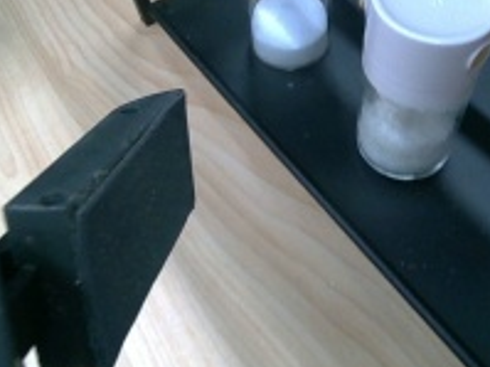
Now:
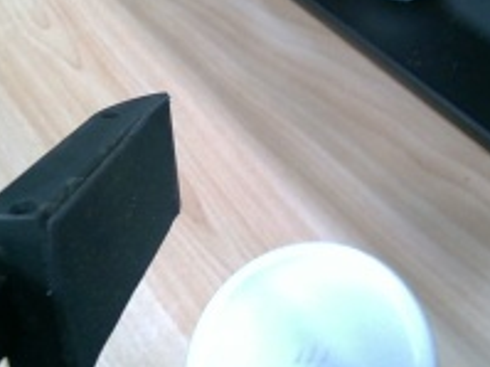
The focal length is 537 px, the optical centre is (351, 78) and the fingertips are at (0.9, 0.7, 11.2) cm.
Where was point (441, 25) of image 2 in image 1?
[441, 214]
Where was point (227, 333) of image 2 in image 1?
out of view
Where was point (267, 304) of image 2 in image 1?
out of view
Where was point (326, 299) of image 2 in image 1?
out of view
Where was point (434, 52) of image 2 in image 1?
[430, 253]
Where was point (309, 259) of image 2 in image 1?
out of view
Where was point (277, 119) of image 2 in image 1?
[252, 320]
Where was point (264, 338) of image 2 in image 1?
out of view
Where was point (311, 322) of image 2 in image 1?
out of view
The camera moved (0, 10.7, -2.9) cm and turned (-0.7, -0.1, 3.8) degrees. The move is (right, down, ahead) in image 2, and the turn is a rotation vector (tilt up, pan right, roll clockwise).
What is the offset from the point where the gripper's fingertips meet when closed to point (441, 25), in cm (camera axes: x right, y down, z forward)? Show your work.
Same point in image 1: (441, 214)
Lens distortion: small
Without the rotation = (441, 214) rotated by (0.7, 0.1, -3.8) degrees = (450, 201)
Shift in y = 201 - 25 = 176 px
Pixels from centre = 201 - 78 = 123 px
Depth = (focal length * move down - pixels from centre * move ahead) / shift = (537 * 10.7 - 123 * (-2.9)) / 176 = (5745.9 - (-356.7)) / 176 = 6102.6 / 176 = 34.7 cm
Right of the camera = (x - centre x) * depth / focal length = (441 - 351) * 34.7 / 537 = 5.8 cm
Down from the camera = (y - centre y) * depth / focal length = (25 - 78) * 34.7 / 537 = -3.4 cm
Offset = (right, down, depth) - fingertips = (5.8, -3.4, 34.7) - (0.9, 0.7, 11.2) = (4.9, -4.1, 23.5) cm
If I closed now, would that point be between the fingertips? no
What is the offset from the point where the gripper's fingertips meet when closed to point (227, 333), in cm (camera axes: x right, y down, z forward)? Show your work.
Same point in image 1: out of view, so can't triangulate
Depth: about 13.0 cm
Right of the camera = (x - centre x) * depth / focal length = (227 - 351) * 13.0 / 537 = -3.0 cm
Down from the camera = (y - centre y) * depth / focal length = (333 - 78) * 13.0 / 537 = 6.2 cm
Offset = (right, down, depth) - fingertips = (-3.0, 6.2, 13.0) - (0.9, 0.7, 11.2) = (-3.9, 5.5, 1.8) cm
If I closed now, would that point be between the fingertips? no
